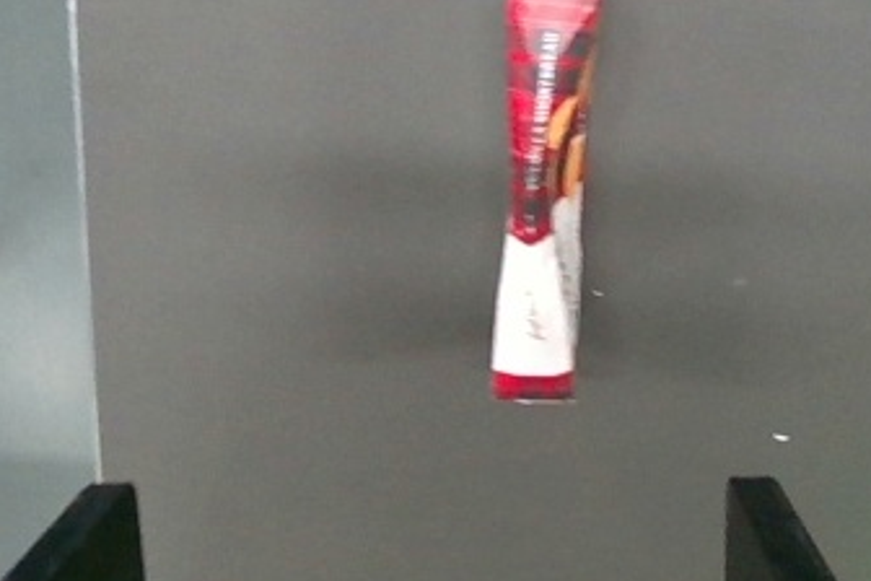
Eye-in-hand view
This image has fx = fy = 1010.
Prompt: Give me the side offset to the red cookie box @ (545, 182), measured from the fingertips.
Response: 3.5 cm to the right

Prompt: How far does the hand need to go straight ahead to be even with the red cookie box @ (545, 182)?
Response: 30.8 cm

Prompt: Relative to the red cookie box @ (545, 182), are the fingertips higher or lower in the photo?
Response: lower

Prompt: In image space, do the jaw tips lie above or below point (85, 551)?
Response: above

